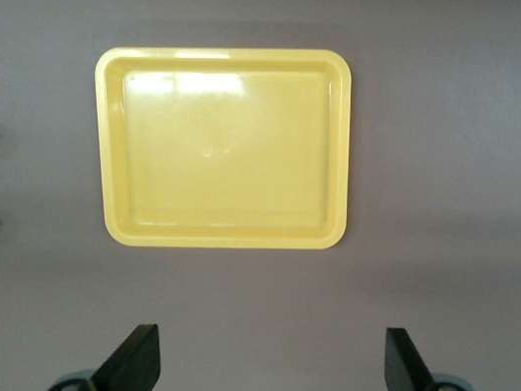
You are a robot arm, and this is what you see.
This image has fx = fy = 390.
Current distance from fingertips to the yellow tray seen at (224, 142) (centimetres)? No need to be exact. 41 centimeters
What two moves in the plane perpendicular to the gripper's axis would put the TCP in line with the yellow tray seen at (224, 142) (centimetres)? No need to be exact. left by 9 centimeters; up by 9 centimeters
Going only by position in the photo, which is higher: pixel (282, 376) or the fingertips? the fingertips
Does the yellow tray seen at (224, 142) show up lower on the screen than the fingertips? no
